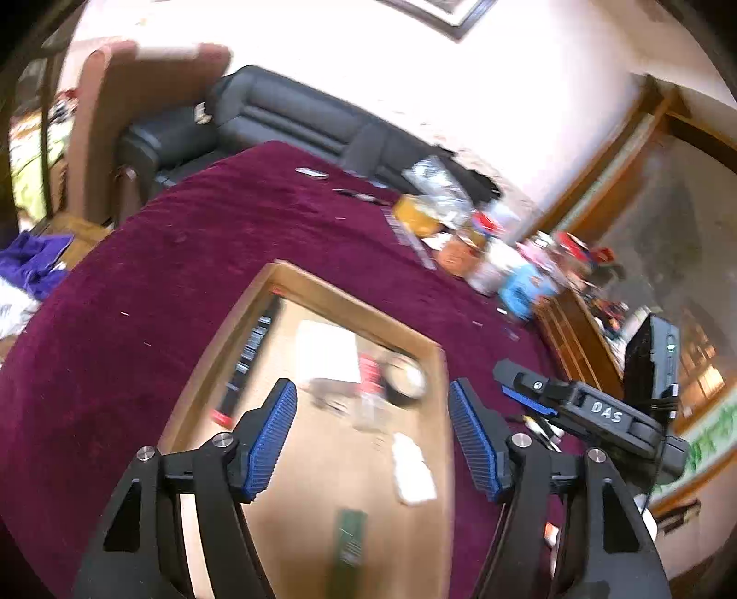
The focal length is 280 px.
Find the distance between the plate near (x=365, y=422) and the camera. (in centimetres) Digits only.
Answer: No plate in this image
Point to a sofa.
Answer: (x=277, y=120)
Can you see the shallow cardboard box?
Answer: Yes
